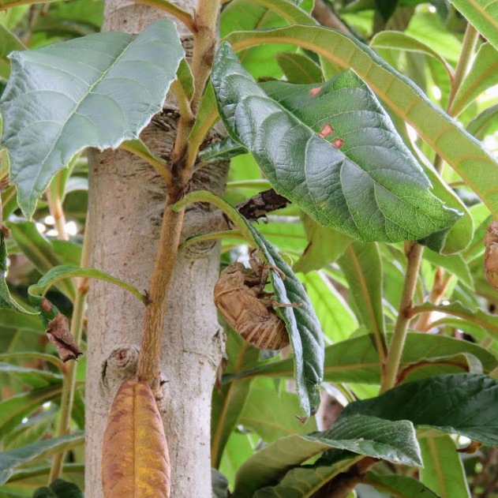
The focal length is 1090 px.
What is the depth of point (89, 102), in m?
0.294
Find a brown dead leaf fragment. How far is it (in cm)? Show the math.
Position in the image: (62, 338)
Edges: (54, 318), (72, 359)
Apparent size = √((72 - 54)² + (359 - 318)²) = 45 px
True size ≈ 1.5 cm
Distance = focal length · true size / apparent size = 1090 · 1.5 / 45 = 36.3 cm
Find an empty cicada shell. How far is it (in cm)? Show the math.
Position in the image: (251, 305)
Edges: (230, 265), (274, 350)
Apparent size = √((274 - 230)² + (350 - 265)²) = 96 px
True size ≈ 3.1 cm
Distance = focal length · true size / apparent size = 1090 · 3.1 / 96 = 35.2 cm
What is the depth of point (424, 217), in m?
0.303
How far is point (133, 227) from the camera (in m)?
0.384
